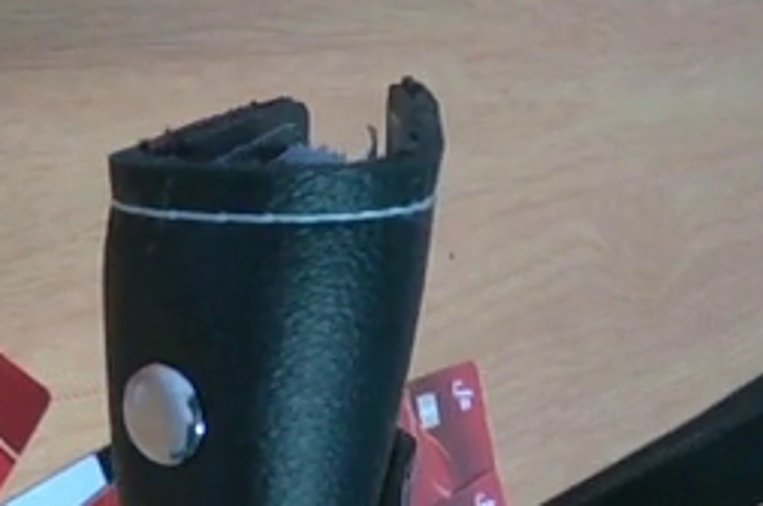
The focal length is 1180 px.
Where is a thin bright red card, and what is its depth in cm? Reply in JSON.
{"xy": [444, 414], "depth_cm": 38.3}
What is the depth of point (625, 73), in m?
0.45
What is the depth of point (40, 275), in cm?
29.3
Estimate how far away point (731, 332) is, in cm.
49.7
